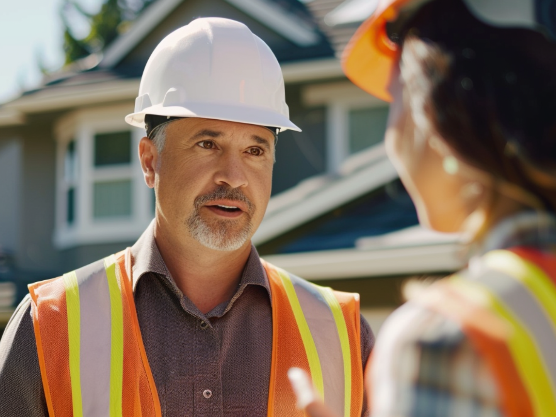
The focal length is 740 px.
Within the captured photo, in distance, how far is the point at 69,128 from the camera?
12.4 metres

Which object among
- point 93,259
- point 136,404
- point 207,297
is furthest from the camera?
point 93,259

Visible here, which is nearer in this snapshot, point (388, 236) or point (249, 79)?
point (249, 79)

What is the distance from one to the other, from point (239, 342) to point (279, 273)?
41 cm

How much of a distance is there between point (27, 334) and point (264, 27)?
31.8 ft

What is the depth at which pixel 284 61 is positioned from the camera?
10522mm

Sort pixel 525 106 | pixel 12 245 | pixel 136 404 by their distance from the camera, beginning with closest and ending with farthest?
pixel 525 106 < pixel 136 404 < pixel 12 245

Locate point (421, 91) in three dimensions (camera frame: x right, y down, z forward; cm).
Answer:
(24, -20, 125)

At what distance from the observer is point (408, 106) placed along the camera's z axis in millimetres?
1349

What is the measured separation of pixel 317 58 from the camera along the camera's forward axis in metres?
10.3

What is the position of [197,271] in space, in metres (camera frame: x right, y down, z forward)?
(-0.30, 0.23, 2.74)

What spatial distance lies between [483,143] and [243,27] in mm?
1829

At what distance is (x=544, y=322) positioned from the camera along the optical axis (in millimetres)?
1068

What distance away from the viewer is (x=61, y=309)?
2413mm

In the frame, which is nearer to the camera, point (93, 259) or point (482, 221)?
point (482, 221)

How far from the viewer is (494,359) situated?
1.02 m

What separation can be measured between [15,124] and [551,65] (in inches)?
521

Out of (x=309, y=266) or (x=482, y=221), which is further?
(x=309, y=266)

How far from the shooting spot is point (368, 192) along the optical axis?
311 inches

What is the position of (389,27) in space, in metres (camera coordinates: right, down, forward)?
(0.21, -0.35, 1.42)

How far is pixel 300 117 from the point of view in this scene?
10865 millimetres

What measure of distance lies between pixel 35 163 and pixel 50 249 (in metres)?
1.68

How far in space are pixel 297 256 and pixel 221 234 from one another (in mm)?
4595
